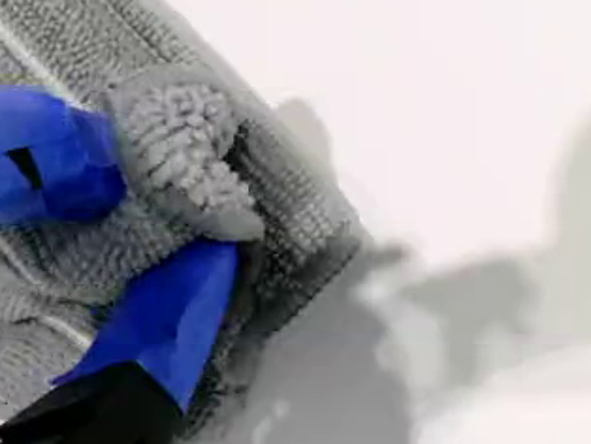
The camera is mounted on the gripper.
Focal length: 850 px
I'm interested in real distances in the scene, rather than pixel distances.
- Between the spot at pixel x=479, y=435 and the spot at pixel x=115, y=256, what's the distance? Say it as you would aloud.
- three inches
- what is distance of the spot at pixel x=526, y=397 to the camera
Say it as you would aloud.
- six inches
- i need the depth for the spot at pixel x=366, y=66
Say it as you would aloud.
- six inches
- Estimate the camera's range to the spot at pixel x=115, y=256. Say it as you would aloud.
- five inches
